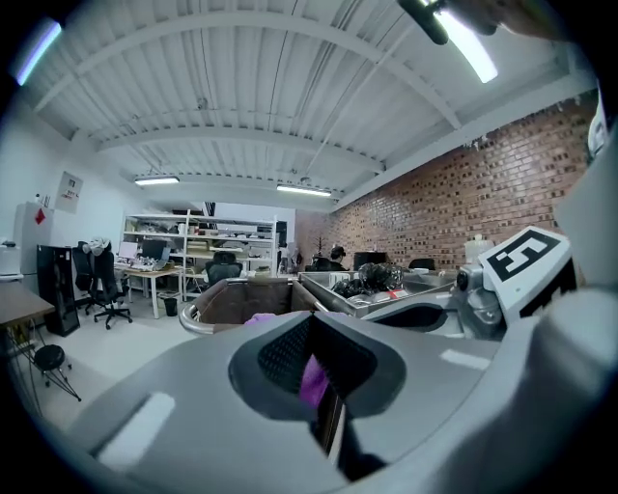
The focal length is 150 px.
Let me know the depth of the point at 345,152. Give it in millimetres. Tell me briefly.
About 2652mm.
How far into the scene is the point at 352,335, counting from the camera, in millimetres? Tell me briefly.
It's about 65mm away.
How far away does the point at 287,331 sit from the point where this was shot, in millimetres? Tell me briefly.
Somewhere near 73mm.
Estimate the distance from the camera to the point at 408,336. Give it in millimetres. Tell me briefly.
Around 57mm.
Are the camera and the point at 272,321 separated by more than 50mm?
Yes
